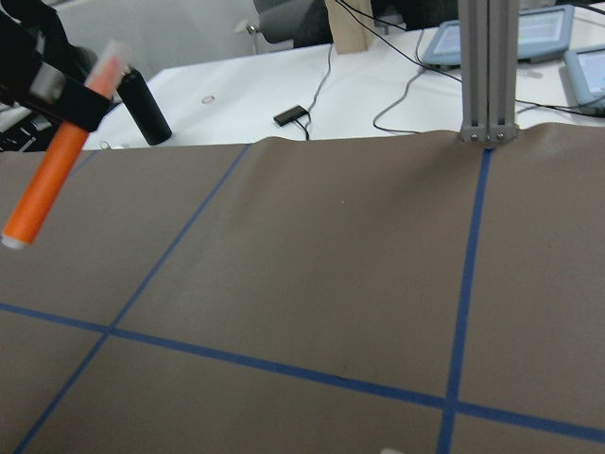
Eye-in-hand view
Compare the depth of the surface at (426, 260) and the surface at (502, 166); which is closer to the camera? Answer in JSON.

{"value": "surface at (426, 260)"}

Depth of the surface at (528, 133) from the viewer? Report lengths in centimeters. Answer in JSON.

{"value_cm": 57.0}

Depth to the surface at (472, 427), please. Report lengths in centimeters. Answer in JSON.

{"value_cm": 34.1}

